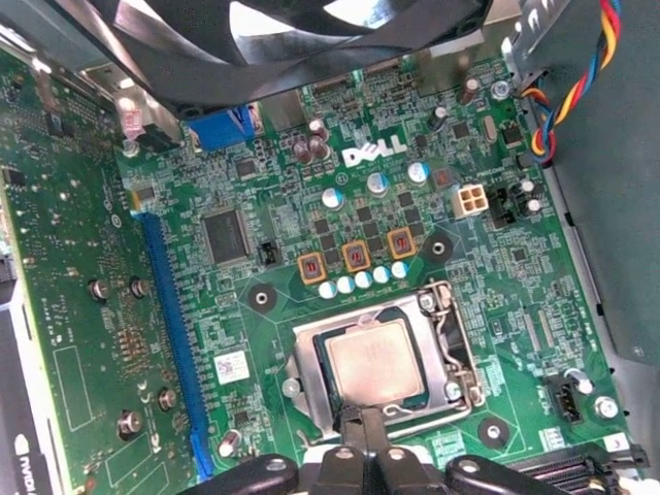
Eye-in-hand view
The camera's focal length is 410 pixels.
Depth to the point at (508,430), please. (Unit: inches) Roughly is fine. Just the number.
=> 6
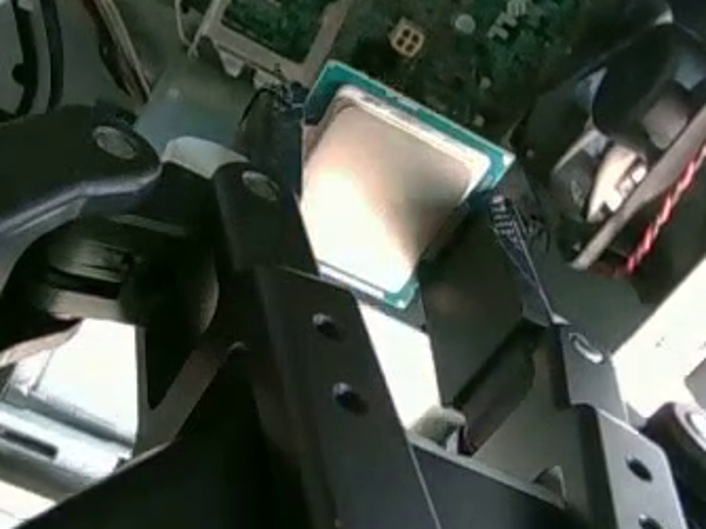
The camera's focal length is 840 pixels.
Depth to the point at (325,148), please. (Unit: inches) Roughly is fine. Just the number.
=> 6
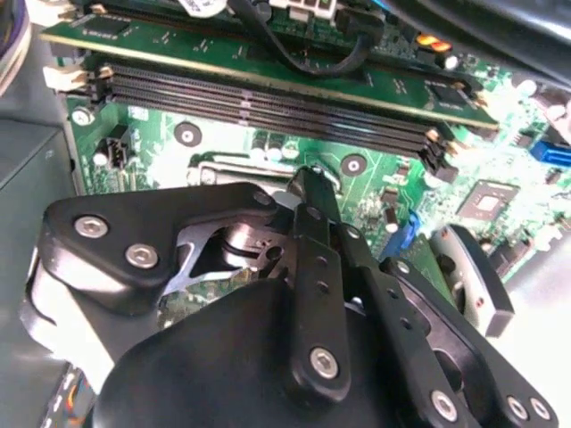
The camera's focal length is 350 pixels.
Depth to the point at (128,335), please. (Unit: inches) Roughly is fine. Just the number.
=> 3
